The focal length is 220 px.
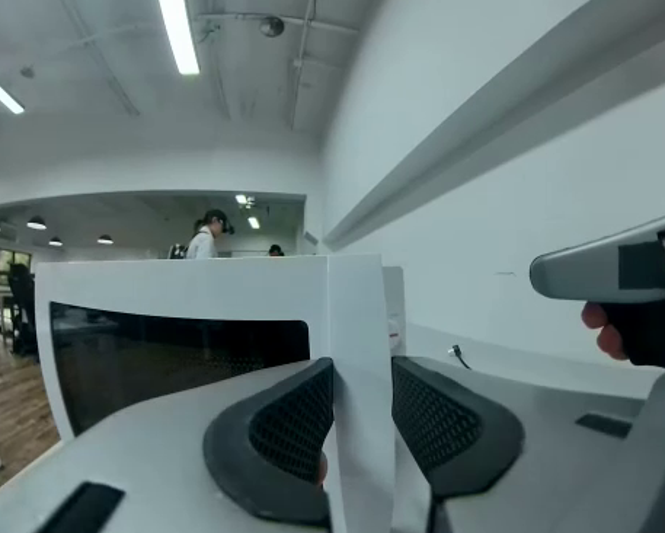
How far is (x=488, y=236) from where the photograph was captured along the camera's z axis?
60.2 centimetres

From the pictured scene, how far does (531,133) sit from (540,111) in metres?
0.069

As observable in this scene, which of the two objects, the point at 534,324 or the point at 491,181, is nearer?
the point at 534,324

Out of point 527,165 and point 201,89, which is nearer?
point 527,165

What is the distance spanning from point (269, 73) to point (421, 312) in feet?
9.131

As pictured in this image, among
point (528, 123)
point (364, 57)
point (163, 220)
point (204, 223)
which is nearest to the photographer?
point (528, 123)

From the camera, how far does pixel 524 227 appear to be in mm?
470

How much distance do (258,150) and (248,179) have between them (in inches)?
17.26

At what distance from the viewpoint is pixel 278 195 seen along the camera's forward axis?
9.300 feet

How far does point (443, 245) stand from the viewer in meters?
0.828

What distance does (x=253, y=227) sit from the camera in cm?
545.8

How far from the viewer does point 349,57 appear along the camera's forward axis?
1.551 meters

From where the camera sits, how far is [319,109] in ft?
7.808

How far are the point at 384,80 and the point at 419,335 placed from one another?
54.38 inches

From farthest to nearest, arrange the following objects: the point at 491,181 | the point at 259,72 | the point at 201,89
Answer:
the point at 201,89, the point at 259,72, the point at 491,181

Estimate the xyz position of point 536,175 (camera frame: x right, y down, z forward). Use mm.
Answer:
(543, -241, 412)

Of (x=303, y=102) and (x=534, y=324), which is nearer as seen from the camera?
(x=534, y=324)

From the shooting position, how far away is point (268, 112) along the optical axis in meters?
2.587

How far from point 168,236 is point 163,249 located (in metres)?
0.354

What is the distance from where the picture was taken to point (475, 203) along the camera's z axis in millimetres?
645

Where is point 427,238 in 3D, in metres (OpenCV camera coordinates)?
(0.431, -0.128, 0.938)

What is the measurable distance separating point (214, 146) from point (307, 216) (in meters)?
1.604

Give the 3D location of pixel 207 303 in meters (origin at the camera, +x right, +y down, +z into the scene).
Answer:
(-0.075, 0.023, 0.125)
